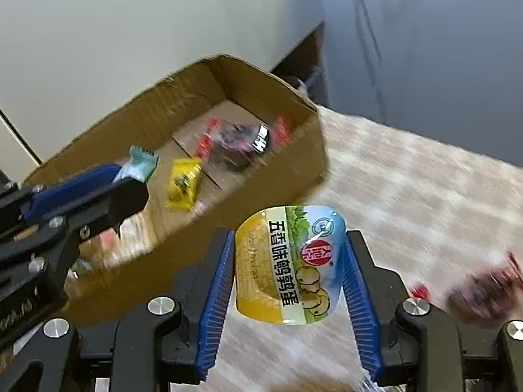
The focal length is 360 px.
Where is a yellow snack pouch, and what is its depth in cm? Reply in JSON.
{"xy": [289, 249], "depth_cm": 10.9}
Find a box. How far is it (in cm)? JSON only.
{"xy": [276, 179], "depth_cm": 24.7}
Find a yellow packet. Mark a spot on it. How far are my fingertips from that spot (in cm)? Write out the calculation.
Where the fingertips would meet: at (285, 246), depth ≈ 12.9 cm
Yellow packet: at (187, 169), depth ≈ 30.3 cm
Forward = object depth - fingertip depth = 30.3 - 12.9 = 17.4 cm
Right of the fingertips ≈ -8.4 cm
Down from the fingertips ≈ -1.9 cm
Distance = √(forward² + right² + down²) = √(17.4² + (-8.4)² + (-1.9)²) = 19.4 cm
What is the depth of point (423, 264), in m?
0.22
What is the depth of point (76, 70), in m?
0.35
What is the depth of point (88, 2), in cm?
33.5
